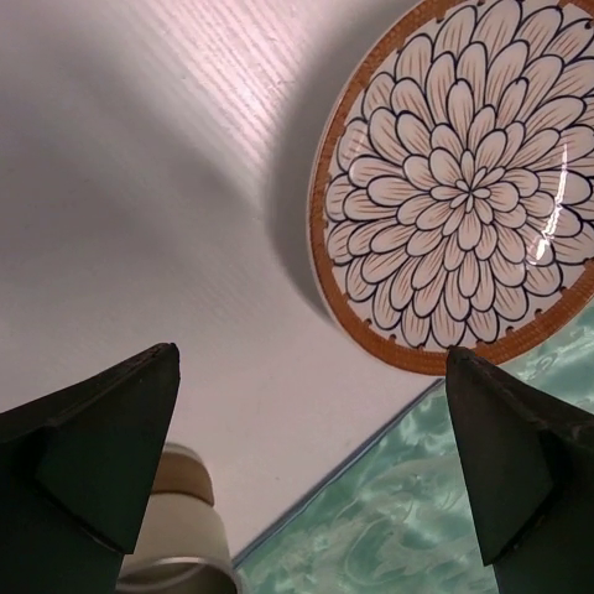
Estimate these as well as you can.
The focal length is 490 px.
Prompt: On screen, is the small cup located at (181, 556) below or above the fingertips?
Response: below

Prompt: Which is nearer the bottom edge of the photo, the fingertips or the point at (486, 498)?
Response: the point at (486, 498)

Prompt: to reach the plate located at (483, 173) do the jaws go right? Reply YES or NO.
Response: YES

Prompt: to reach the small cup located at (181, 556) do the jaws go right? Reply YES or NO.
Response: NO

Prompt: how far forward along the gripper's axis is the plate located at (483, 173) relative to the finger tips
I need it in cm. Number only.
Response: 14.0

